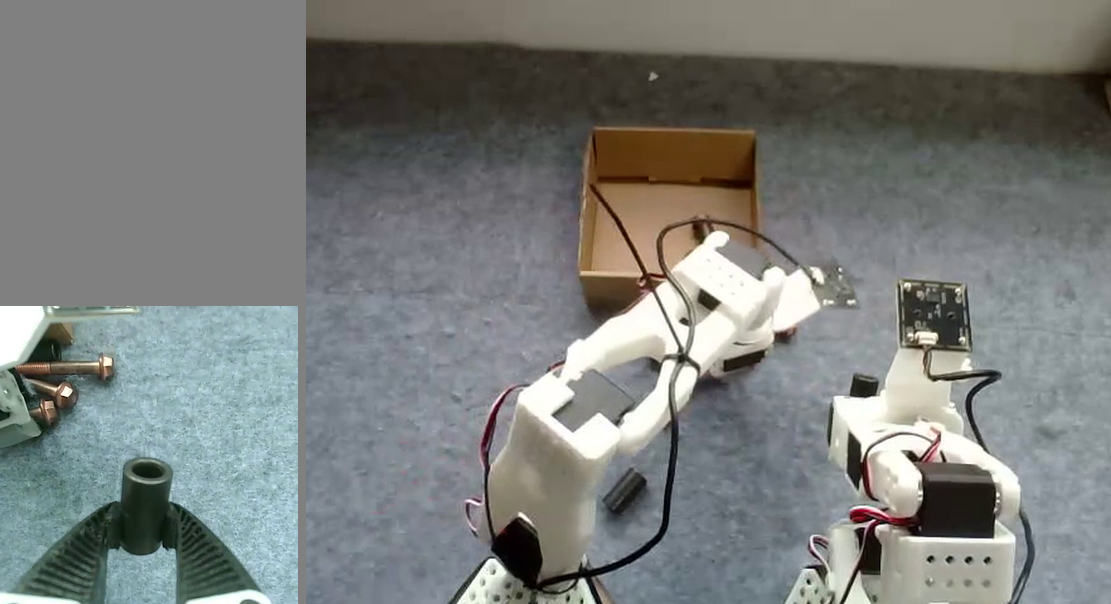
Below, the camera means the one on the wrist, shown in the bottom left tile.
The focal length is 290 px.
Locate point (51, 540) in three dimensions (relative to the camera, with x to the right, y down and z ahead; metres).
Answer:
(-0.071, 0.062, 0.218)

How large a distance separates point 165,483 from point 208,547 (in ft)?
0.09

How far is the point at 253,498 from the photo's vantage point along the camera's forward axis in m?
0.21

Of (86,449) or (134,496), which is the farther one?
(86,449)

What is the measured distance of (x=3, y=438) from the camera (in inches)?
7.66

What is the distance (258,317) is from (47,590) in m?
0.23

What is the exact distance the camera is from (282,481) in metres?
0.21

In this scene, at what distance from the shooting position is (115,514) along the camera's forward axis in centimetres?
11.6

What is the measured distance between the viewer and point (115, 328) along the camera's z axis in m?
0.23

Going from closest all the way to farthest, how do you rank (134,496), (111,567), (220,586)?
(220,586)
(134,496)
(111,567)

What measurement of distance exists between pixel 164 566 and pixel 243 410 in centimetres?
12.8

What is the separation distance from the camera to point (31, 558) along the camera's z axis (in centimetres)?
21.8

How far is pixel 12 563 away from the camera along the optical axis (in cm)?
21.9

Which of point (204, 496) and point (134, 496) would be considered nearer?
point (134, 496)

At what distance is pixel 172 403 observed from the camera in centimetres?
22.1

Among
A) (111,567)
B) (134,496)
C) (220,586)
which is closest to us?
(220,586)

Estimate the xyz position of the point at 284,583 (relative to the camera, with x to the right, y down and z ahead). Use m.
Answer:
(0.096, 0.091, 0.207)

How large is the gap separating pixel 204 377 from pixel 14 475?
0.525 feet

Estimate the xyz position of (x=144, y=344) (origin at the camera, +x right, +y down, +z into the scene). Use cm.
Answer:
(-0.3, -8.5, 22.6)

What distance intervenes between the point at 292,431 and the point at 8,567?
231 mm

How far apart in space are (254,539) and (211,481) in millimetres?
51

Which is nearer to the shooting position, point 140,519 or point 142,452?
point 140,519

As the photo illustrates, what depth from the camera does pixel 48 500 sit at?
0.22 metres
